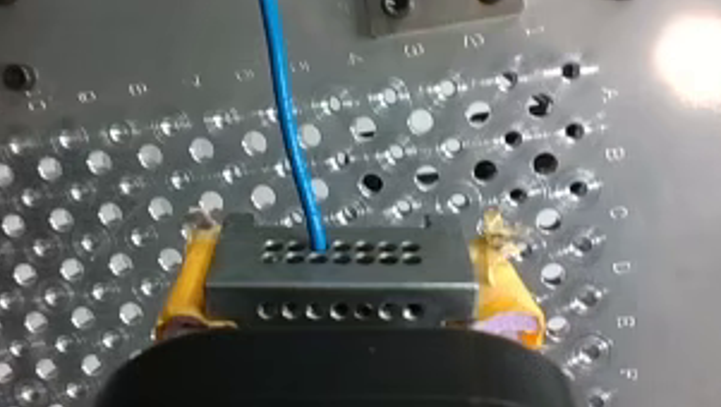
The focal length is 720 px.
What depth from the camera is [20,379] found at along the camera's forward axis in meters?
0.289

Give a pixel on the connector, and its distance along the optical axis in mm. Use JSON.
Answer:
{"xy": [336, 278], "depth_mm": 110}

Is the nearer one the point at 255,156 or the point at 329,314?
the point at 329,314

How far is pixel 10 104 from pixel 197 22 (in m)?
0.079

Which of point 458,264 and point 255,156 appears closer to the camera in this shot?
point 458,264

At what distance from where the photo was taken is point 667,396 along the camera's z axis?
0.260m

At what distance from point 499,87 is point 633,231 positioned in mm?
68

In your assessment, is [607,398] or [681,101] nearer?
[681,101]

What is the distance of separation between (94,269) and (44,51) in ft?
0.274

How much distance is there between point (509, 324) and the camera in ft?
0.374

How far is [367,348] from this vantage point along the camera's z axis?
8.3 centimetres

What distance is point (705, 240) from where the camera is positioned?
9.76 inches

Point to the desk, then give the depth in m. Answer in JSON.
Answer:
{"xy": [73, 195], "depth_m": 0.271}

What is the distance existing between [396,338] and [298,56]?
0.593ft

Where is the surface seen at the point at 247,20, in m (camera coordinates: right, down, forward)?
(-0.039, -0.064, 0.250)

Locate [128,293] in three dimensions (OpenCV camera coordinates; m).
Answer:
(-0.090, 0.035, 0.276)

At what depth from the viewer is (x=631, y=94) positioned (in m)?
0.241

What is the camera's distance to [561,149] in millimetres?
247

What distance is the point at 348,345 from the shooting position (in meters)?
0.084
